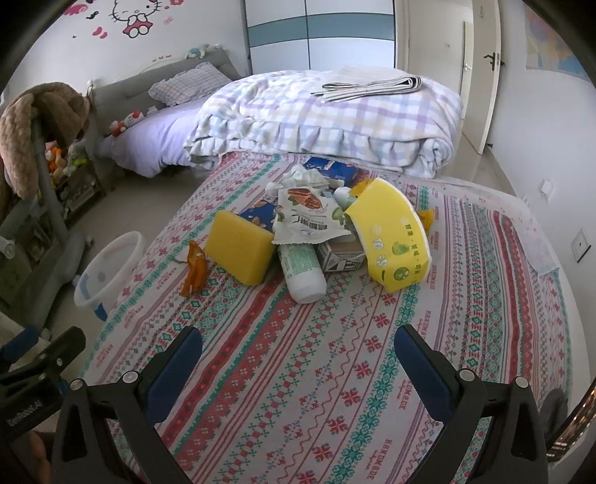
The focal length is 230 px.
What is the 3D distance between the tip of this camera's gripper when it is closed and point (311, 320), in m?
0.098

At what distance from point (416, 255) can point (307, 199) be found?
138mm

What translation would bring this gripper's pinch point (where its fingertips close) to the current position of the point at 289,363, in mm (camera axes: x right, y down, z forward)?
(-11, 56, 67)

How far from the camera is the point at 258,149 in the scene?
1.460 ft

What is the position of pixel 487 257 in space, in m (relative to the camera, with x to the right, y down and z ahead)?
(0.278, -0.007, 0.257)

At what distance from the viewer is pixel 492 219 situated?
308mm

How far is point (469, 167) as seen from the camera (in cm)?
124.3

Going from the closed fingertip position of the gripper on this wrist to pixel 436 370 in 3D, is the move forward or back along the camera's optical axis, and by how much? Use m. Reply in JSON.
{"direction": "back", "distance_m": 0.061}

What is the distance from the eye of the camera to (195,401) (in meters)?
0.169

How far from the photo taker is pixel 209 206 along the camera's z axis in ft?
1.203

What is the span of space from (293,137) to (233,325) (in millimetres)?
360

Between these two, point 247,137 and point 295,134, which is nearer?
point 295,134

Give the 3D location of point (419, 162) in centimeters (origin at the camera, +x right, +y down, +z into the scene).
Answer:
(22.4, -18.6, 35.9)

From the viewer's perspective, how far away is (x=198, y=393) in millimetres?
175

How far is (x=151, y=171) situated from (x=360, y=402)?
1.233 m

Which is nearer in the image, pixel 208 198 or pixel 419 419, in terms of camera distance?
pixel 419 419

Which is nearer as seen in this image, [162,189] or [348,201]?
[348,201]

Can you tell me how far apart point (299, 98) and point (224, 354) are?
472 millimetres

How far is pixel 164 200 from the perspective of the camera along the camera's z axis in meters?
0.993

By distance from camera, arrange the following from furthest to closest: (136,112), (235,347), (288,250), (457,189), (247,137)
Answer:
(136,112) → (247,137) → (457,189) → (288,250) → (235,347)

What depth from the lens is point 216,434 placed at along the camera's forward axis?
14.9cm

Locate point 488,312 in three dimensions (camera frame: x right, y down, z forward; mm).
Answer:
(227, 61, 204)

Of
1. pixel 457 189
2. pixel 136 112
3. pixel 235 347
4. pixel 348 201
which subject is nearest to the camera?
pixel 235 347

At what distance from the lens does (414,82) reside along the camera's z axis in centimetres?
27.3

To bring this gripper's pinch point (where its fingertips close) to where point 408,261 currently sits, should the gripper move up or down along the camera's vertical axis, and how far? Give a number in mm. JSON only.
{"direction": "up", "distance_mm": 36}

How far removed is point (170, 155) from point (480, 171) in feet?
6.313

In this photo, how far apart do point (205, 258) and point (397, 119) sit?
37.7 cm
